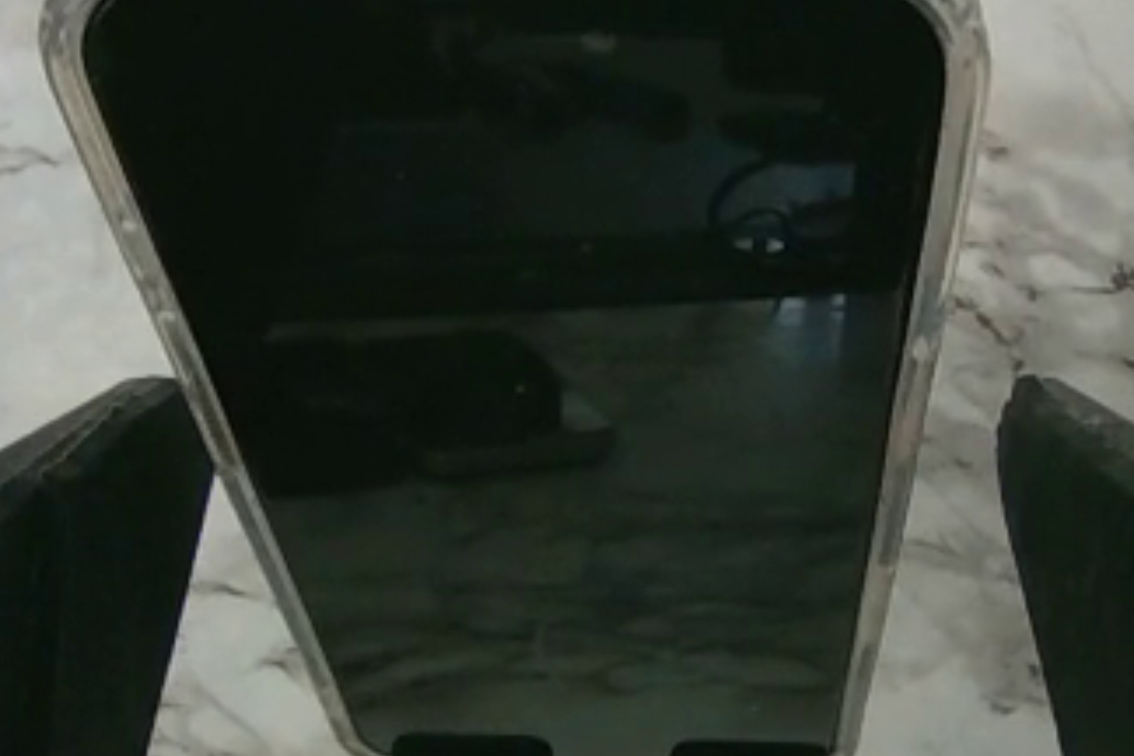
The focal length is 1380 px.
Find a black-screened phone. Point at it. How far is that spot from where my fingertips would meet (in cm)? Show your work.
Where the fingertips would meet: pixel (593, 414), depth ≈ 14.9 cm
Black-screened phone: pixel (533, 313), depth ≈ 13.0 cm
Forward = object depth - fingertip depth = 13.0 - 14.9 = -1.9 cm
Right of the fingertips ≈ -0.5 cm
Down from the fingertips ≈ -1.2 cm
Straight-line distance = √(forward² + right² + down²) = √((-1.9)² + (-0.5)² + (-1.2)²) = 2.3 cm
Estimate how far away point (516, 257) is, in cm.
12.4
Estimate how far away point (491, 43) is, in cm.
10.7
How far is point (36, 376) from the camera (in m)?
0.277
